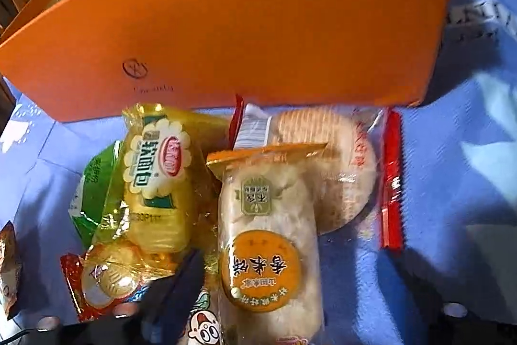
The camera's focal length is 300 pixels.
Q1. Check this for me: is the orange round label narrower than 0.5 in? Write 1 for yes and 0 for no.
A1. 0

Q2. If the green packet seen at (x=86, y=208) stays put, which way does the orange round label go to reach it, right or left?
A2. Left.

Q3. If the robot picked up the green packet, which way would it have to carry it in the image to reach the orange round label, down or up?
A3. Down.

